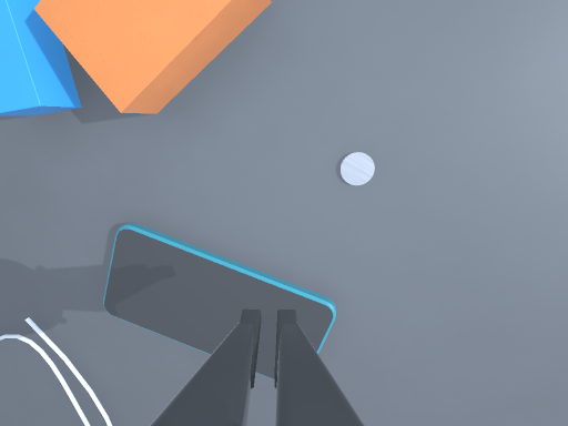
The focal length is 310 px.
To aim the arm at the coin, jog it 4.6 centimetres right and 4.4 centimetres up.
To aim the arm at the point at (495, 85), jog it 11.1 centimetres right and 8.8 centimetres up.
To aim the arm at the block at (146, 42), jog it 5.6 centimetres left and 10.6 centimetres up.
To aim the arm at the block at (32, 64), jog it 12.3 centimetres left and 9.7 centimetres up.
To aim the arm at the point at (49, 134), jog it 14.3 centimetres left and 5.8 centimetres up.
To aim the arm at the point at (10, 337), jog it 21.1 centimetres left and 9.8 centimetres down.
